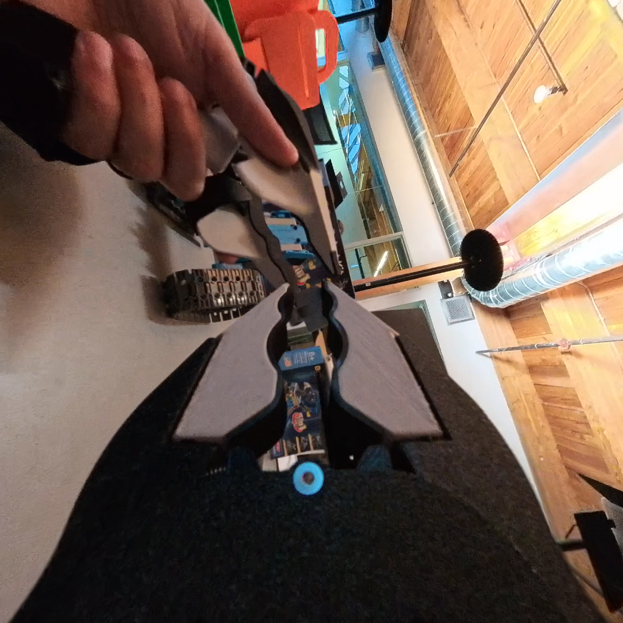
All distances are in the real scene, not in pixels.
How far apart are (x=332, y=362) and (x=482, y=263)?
1606 mm

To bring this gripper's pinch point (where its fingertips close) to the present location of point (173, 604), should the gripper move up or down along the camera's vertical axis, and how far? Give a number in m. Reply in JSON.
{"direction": "down", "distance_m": 0.057}

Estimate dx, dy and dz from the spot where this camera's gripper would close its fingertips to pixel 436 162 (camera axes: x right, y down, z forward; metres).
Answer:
(1.631, -1.929, 3.263)

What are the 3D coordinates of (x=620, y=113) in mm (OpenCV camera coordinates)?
(1708, -1092, 1443)

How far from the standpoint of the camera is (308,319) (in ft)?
0.467

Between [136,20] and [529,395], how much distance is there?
475.6 centimetres

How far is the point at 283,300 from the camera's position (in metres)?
0.118

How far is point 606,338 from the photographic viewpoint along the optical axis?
6.412 ft

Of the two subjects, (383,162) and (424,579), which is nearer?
(424,579)

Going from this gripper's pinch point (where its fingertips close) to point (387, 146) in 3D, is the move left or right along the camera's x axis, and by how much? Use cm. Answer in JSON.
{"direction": "right", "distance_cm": 133.6}

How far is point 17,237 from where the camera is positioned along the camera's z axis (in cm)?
13.2

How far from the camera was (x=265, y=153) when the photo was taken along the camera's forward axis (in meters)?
0.147

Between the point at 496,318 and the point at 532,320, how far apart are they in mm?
439

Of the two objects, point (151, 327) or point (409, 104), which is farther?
point (409, 104)

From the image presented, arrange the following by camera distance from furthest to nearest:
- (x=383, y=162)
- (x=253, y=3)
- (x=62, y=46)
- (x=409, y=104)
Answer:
(x=383, y=162) > (x=409, y=104) > (x=253, y=3) > (x=62, y=46)

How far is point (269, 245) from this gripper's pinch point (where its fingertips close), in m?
0.056

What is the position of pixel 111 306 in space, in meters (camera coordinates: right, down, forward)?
(-0.139, -0.004, 0.182)

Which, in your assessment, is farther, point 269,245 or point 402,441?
point 269,245

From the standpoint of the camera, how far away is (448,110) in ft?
13.430

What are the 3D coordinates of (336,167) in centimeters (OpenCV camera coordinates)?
(46.0, -262.8, 478.4)

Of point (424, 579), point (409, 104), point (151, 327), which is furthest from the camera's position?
point (409, 104)

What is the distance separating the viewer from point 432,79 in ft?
14.191

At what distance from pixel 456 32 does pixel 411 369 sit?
204.66 inches

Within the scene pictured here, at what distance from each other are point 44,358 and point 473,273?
2074 mm

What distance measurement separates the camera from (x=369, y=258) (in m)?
4.532

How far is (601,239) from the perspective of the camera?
1.637 metres

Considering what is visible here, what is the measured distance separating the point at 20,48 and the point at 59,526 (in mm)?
197
